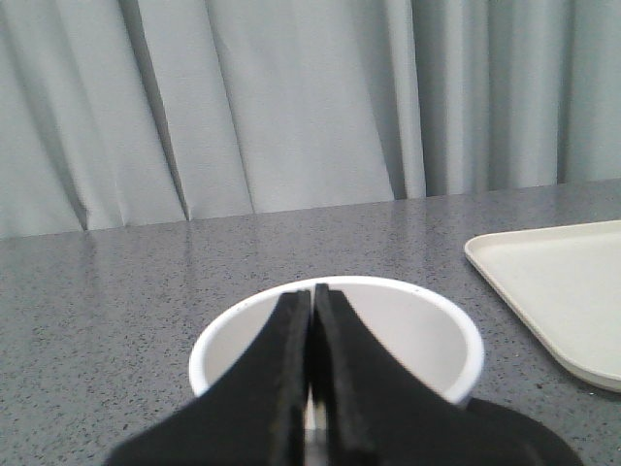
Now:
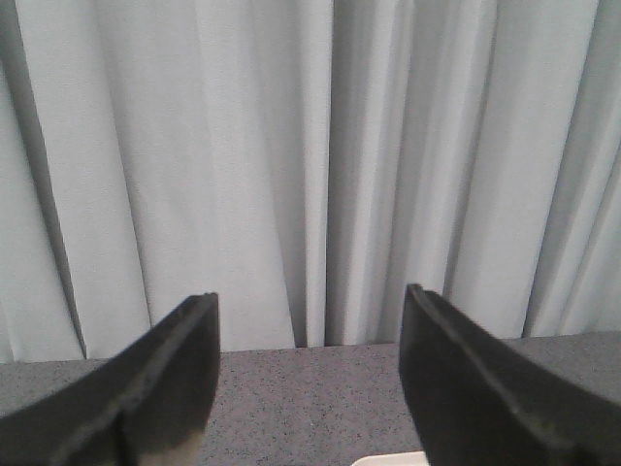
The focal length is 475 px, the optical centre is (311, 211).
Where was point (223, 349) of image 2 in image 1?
[320, 206]
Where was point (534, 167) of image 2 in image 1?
out of view
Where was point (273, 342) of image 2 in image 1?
[371, 195]
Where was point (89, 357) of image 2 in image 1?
[192, 218]
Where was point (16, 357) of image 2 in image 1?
[124, 220]
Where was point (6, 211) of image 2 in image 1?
[107, 59]
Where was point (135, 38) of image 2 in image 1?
out of view
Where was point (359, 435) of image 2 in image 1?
[476, 236]
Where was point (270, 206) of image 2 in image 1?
[352, 35]
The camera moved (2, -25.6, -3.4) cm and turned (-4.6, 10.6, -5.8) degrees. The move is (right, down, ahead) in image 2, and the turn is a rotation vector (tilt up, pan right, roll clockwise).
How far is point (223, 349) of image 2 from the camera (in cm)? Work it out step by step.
In image 1: (320, 206)
Lens distortion: small
Corrected for the turn = (320, 206) rotated by (4.6, -10.6, 5.8) degrees = (234, 164)
Parallax in y = 164 - 349 = -185 px
Pixels from centre = 164 - 211 = -47 px
Depth = (focal length · move down - pixels from centre · move ahead) / parallax = (475 · (-25.6) - (-47) · (-3.4)) / (-185) = (-12160 - 159.8) / (-185) = -12319.8 / (-185) = 66.6 cm
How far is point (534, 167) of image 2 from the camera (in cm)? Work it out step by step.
In image 1: out of view, so can't triangulate
Depth ≈ 64.0 cm
